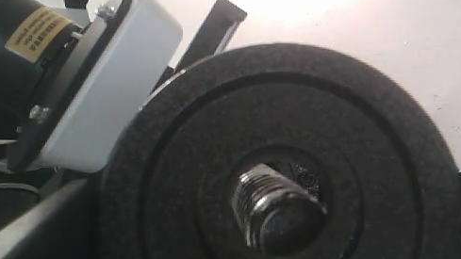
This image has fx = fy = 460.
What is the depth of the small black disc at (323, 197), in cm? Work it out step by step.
Physical size ~ 7.5 cm
Endpoints: (102, 197), (460, 197)
Size in pixels = 460 - 102 = 358 px
Distance = focal length * physical size / size in pixels = 460 * 7.5 / 358 = 9.6 cm
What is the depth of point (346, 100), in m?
0.10
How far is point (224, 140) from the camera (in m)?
0.10
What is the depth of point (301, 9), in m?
0.44
